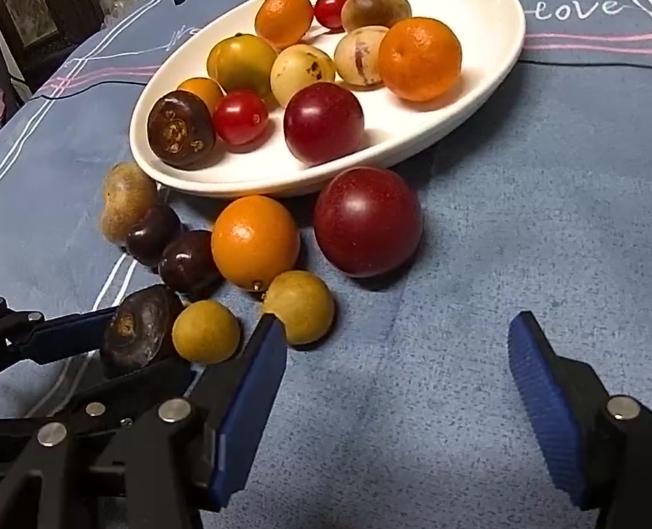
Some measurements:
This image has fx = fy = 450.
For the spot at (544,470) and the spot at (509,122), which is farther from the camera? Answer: the spot at (509,122)
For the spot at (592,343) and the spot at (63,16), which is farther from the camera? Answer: the spot at (63,16)
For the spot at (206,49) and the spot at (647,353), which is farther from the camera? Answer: the spot at (206,49)
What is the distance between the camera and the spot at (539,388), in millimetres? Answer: 90 mm
